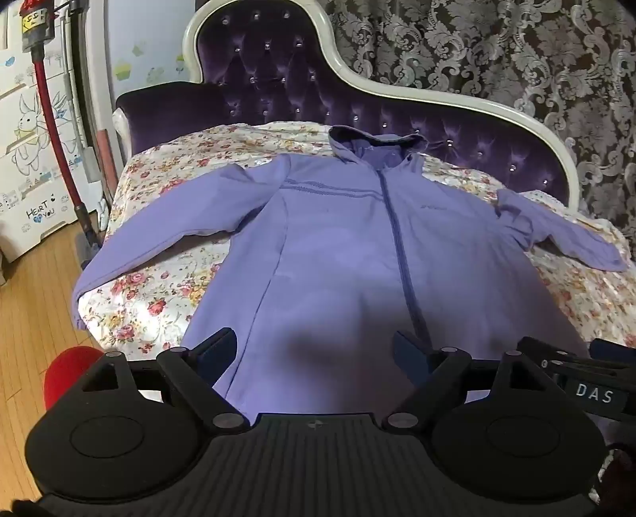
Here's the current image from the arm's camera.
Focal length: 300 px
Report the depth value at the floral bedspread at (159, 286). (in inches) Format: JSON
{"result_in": 13.3}
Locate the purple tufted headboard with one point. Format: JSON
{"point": [318, 92]}
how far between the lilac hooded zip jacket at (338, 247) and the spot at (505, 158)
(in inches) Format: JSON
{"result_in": 23.3}
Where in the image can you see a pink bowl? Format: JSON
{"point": null}
